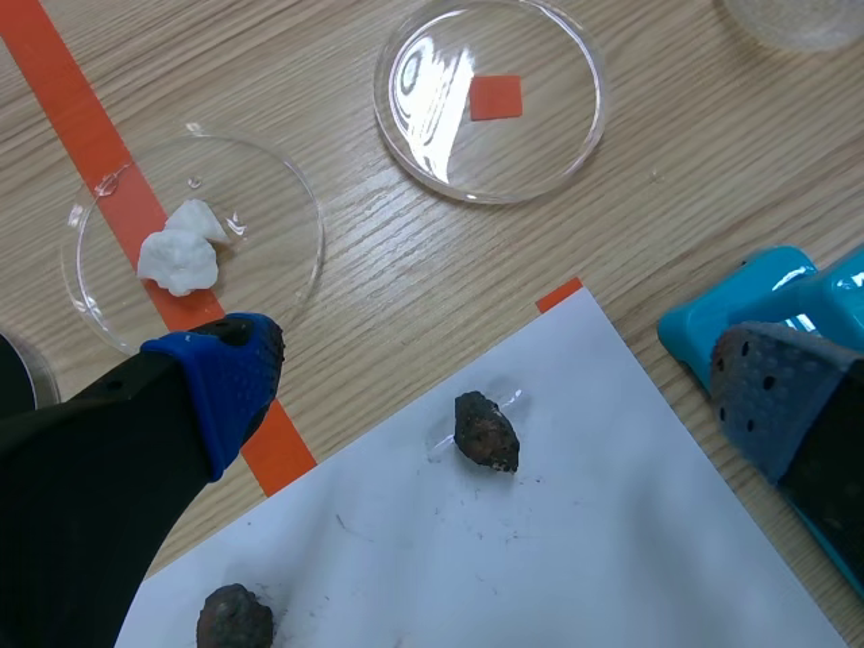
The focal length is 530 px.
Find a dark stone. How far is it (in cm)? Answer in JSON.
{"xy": [485, 429], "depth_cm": 16.8}
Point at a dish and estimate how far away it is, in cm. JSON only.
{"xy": [290, 203], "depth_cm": 20.2}
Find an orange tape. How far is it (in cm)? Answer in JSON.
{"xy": [61, 74], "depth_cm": 21.0}
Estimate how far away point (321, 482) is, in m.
0.181
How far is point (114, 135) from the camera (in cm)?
20.6
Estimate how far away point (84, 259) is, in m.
0.195
